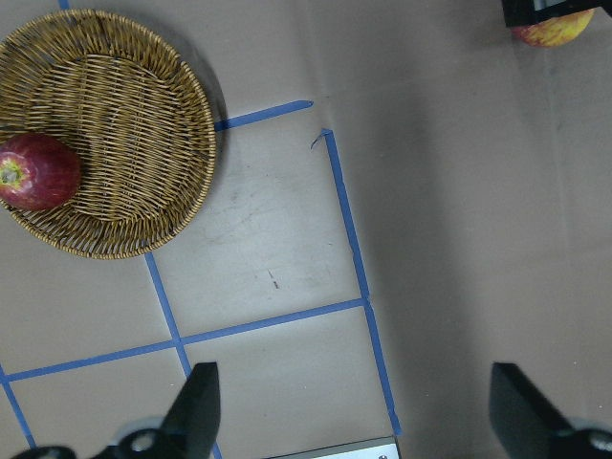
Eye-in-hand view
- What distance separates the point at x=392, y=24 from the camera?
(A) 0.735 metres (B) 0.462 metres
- (B) 0.462 metres
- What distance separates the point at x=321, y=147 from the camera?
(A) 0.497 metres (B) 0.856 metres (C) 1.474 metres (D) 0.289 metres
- (A) 0.497 metres
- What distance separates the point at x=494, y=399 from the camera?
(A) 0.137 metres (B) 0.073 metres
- (A) 0.137 metres
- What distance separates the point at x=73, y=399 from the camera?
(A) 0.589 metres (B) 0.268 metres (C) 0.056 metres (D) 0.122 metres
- (A) 0.589 metres
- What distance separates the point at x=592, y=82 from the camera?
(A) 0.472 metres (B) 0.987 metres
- (A) 0.472 metres
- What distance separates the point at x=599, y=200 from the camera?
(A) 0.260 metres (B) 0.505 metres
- (B) 0.505 metres
